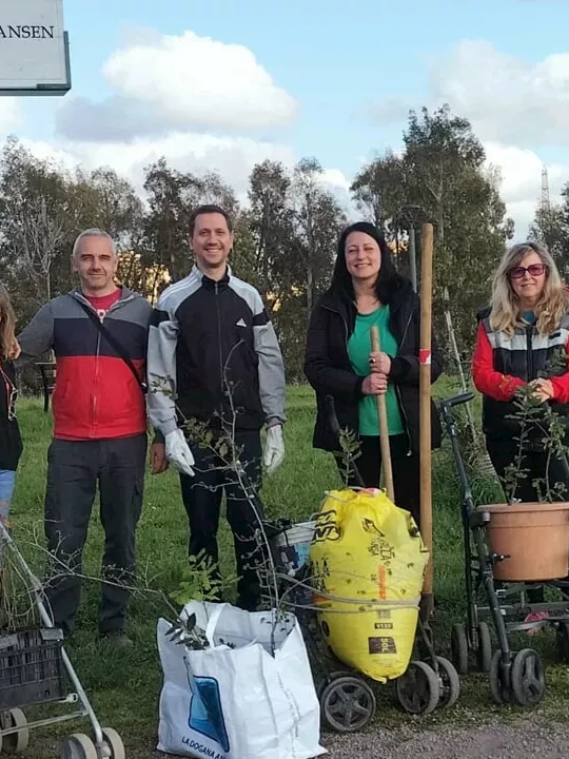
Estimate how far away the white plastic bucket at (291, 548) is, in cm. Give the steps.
Opposite edges: (292, 522), (292, 577)
Physical size ≈ 22.3 cm
Size in the image = 577 − 522 = 55 px
Focal length ≈ 1100 px
Distance = focal length × physical size / size in the image = 1100 × 22.3 / 55 = 446.0 cm
